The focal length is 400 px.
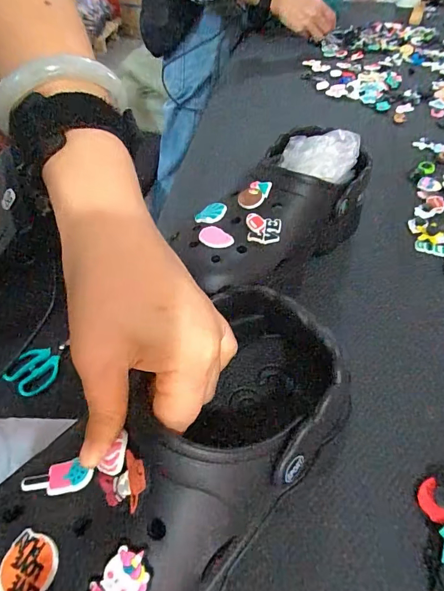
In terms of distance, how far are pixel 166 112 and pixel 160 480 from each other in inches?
39.06

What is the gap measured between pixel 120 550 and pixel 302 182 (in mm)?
256

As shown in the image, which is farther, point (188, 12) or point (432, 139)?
point (188, 12)

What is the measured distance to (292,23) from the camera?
0.774m

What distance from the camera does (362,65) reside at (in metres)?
0.741

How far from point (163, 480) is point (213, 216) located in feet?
0.652

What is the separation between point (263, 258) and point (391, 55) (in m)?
0.744

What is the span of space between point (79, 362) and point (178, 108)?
0.925 meters

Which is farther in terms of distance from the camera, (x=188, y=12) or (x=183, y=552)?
(x=188, y=12)

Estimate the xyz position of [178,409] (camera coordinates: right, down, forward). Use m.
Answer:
(-0.020, 0.049, 0.181)

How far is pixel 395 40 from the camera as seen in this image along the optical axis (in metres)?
0.818

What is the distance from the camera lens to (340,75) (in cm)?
70.4

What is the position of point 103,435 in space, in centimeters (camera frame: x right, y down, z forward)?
(-5.6, 6.4, 19.3)

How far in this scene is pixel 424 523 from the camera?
0.823 feet

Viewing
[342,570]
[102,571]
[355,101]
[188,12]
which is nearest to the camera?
[102,571]

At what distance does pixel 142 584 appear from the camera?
6.71 inches

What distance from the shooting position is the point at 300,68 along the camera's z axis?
30.38 inches

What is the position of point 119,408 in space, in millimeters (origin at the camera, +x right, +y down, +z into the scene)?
(-49, 51, 191)

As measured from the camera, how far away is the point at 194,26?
81.8cm

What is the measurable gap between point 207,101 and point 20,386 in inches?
29.43

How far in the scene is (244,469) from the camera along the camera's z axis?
0.187 metres

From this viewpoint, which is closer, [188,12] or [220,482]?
[220,482]

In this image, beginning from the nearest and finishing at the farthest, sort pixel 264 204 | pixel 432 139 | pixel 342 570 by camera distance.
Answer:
1. pixel 342 570
2. pixel 264 204
3. pixel 432 139
